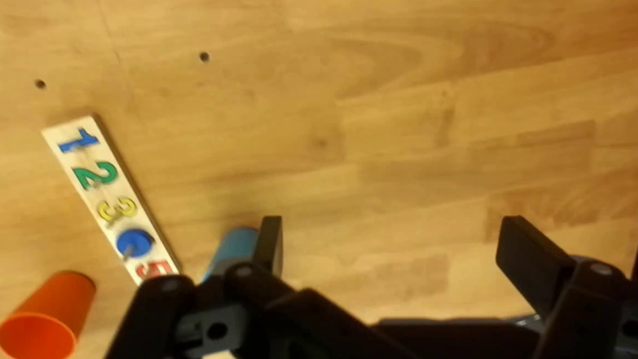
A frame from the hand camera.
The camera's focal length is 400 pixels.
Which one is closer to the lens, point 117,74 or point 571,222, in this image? point 117,74
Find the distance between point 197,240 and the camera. ~0.481 m
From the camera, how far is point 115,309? ~0.513 m
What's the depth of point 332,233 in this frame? ~0.494 m
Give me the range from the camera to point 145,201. ~0.454 m
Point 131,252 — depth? ~0.462 m
